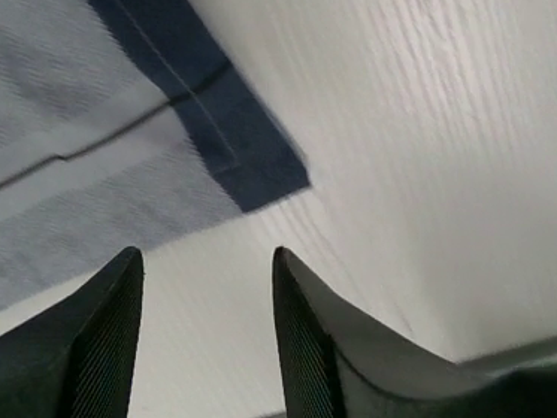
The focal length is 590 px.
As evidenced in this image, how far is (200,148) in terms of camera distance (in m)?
0.231

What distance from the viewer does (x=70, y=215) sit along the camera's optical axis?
9.60 inches

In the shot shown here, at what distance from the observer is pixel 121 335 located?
0.111 m

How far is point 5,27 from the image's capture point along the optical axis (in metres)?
0.206

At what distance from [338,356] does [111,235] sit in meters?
0.184

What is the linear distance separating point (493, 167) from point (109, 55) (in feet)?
0.513

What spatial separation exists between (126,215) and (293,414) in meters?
0.152

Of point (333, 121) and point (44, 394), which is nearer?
point (44, 394)

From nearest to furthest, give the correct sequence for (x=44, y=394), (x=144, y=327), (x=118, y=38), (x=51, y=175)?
(x=44, y=394), (x=118, y=38), (x=51, y=175), (x=144, y=327)

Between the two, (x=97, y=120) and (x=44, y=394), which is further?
(x=97, y=120)

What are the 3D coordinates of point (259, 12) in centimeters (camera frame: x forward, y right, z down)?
(21.1, -0.7, -7.1)

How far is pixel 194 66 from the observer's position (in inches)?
8.48

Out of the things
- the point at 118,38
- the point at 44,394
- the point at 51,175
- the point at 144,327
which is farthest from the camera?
the point at 144,327

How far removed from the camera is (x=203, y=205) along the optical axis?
0.244m

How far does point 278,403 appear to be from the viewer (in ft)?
0.975

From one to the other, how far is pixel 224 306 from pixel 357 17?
5.45 inches

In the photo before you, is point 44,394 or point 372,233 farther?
point 372,233

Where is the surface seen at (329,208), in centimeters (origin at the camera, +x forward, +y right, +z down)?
(24.8, 2.1, 0.0)

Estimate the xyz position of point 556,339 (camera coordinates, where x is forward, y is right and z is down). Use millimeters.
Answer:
(278, 124, 59)

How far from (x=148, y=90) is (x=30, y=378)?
165 mm

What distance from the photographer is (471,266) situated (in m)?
0.262

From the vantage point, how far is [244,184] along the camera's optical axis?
0.239 meters

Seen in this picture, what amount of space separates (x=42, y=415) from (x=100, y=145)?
0.592 feet
